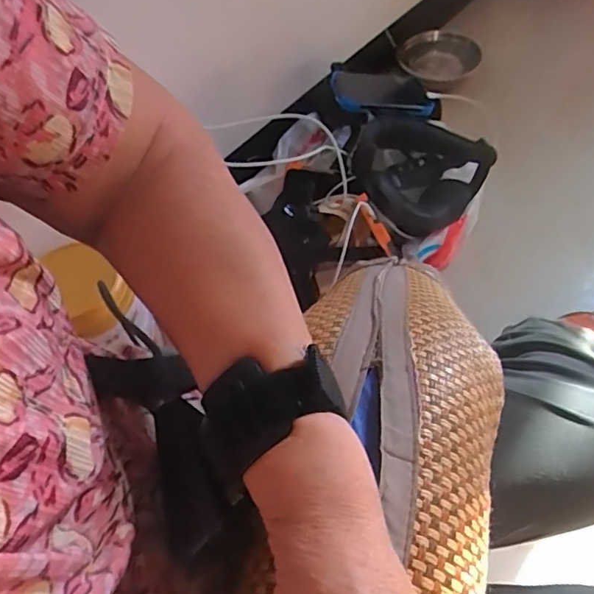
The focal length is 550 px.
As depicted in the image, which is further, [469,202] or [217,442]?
[469,202]

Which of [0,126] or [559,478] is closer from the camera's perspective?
[0,126]

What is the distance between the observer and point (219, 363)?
0.215 metres

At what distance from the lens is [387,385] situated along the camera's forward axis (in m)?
0.265

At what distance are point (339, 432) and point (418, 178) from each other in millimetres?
704

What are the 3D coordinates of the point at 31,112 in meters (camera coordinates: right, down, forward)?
(-0.093, -0.064, 0.191)

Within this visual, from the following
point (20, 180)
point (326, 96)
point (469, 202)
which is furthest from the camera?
point (326, 96)

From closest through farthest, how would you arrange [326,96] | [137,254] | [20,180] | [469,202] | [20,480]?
1. [20,480]
2. [20,180]
3. [137,254]
4. [469,202]
5. [326,96]

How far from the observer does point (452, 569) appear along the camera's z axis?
0.225 m

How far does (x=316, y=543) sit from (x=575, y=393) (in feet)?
0.708

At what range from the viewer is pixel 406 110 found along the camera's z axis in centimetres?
81.0

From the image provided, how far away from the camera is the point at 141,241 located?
0.229 metres

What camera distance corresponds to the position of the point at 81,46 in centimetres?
20.7

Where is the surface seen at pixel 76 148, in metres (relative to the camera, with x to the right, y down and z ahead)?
(-0.084, -0.057, 0.209)

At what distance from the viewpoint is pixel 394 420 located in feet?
0.823

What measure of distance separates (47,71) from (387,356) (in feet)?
0.625

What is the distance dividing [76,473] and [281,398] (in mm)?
75

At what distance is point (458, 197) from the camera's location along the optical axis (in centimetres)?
77.0

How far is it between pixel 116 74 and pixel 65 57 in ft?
0.091

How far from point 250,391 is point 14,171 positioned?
0.398 feet

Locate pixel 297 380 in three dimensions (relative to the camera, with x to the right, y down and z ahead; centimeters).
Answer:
(0.0, 3.1, 20.1)

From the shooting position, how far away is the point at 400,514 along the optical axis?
0.739 ft

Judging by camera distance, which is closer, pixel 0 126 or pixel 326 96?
pixel 0 126
